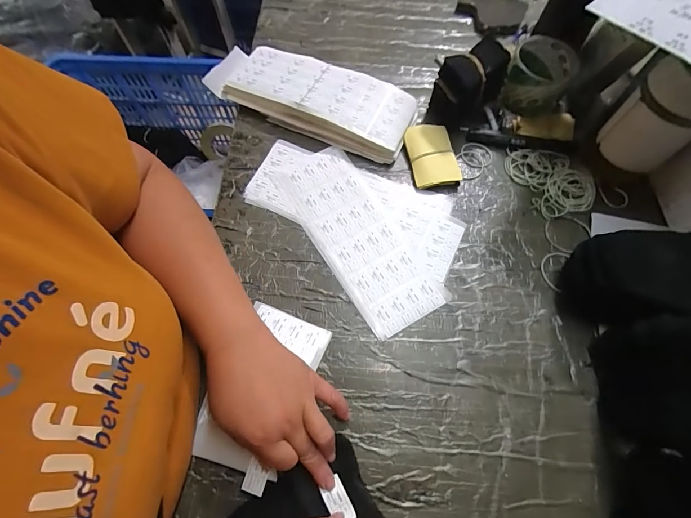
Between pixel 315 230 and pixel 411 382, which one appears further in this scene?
pixel 315 230

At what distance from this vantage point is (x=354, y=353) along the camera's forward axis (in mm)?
390

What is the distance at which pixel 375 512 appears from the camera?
33.1 centimetres

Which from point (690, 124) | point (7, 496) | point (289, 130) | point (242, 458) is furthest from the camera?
point (289, 130)

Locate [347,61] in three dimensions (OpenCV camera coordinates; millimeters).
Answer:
(4, -307, 554)

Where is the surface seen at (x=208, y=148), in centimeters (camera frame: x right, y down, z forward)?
(-39.8, -32.1, 103.5)

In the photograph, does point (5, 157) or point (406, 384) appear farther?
point (406, 384)

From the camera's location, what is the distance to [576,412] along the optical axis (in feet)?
1.203

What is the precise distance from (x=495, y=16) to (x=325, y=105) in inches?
13.52

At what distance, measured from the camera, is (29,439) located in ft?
0.622

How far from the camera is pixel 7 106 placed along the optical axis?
21.6 centimetres

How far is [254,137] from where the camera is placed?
0.503m

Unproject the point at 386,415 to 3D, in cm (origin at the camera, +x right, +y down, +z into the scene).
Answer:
(4.2, 16.1, 36.6)

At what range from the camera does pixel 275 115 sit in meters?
0.502

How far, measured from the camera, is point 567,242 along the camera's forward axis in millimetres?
445

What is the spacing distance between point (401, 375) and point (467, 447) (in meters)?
0.091

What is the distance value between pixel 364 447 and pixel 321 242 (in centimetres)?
22.9

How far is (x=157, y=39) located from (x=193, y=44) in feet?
1.219

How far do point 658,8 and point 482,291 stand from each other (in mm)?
332

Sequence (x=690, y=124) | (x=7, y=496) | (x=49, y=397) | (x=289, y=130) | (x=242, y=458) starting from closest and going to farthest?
(x=7, y=496) → (x=49, y=397) → (x=242, y=458) → (x=690, y=124) → (x=289, y=130)

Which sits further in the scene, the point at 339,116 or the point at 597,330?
the point at 339,116

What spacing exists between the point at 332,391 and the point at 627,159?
44.6cm

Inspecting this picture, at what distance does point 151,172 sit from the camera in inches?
13.71
